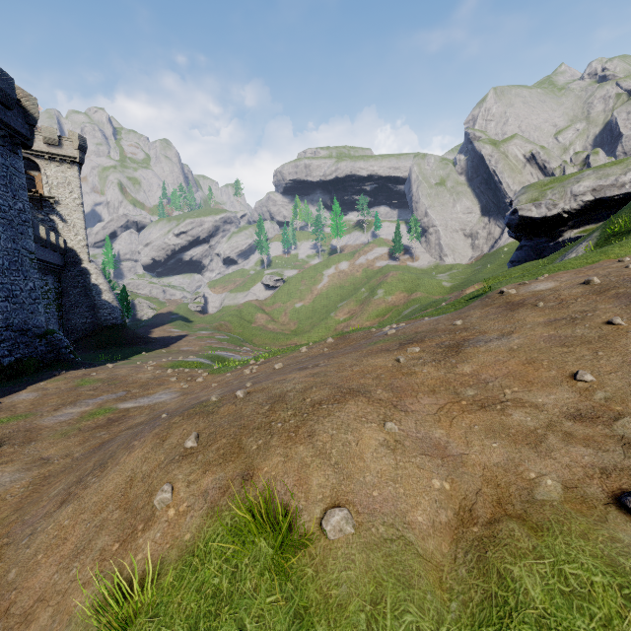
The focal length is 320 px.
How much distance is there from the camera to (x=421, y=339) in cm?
767

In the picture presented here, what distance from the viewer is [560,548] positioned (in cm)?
258

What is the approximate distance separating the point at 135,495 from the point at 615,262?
43.9ft

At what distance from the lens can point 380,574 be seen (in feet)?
9.09

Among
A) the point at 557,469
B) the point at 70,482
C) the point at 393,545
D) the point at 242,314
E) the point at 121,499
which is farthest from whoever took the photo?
the point at 242,314

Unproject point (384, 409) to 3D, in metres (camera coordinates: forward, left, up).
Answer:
(4.42, -0.96, -1.32)

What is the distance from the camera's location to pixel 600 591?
7.59ft

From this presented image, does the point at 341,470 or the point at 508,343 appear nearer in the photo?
the point at 341,470

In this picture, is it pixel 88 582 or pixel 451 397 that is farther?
pixel 451 397

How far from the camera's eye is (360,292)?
72.1 meters

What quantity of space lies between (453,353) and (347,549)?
4.37m

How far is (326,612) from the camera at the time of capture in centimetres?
261

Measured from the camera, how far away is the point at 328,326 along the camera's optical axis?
63812 mm

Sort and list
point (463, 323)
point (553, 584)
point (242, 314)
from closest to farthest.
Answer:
point (553, 584) < point (463, 323) < point (242, 314)

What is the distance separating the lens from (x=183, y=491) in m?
3.77

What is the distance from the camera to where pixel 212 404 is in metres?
5.68

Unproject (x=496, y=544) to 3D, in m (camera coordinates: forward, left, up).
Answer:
(2.78, -1.59, -2.02)

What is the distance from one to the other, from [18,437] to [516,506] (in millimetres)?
12414

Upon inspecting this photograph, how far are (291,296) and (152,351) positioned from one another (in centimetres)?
4922

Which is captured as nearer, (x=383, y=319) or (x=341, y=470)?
(x=341, y=470)

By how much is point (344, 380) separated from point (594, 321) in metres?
4.82

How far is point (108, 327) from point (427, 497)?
43165mm

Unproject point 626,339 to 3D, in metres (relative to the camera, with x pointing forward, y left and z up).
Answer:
(5.02, -4.95, -0.38)
